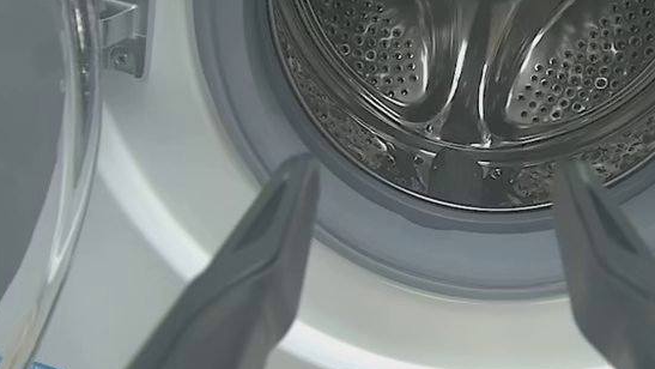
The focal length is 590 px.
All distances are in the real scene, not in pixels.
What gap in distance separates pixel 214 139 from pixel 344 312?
15.0 centimetres

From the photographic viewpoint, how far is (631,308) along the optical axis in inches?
2.85

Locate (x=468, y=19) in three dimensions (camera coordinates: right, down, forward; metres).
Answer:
(0.160, -0.189, 0.658)

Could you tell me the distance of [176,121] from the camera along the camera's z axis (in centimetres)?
37.1

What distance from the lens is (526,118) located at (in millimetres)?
688

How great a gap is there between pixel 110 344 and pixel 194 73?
0.23 m

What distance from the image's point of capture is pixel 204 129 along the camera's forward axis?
371mm

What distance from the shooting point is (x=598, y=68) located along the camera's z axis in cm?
63.2

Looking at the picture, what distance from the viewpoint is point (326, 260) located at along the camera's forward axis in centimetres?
40.6

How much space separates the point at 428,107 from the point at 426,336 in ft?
1.19

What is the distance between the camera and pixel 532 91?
67.3 centimetres

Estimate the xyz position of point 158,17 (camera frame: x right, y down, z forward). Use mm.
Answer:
(-91, -90, 334)

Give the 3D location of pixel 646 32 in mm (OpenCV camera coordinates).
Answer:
(349, -165, 593)

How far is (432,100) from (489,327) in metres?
0.37

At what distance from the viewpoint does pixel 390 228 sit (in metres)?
0.41

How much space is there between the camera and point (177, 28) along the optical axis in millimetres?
335
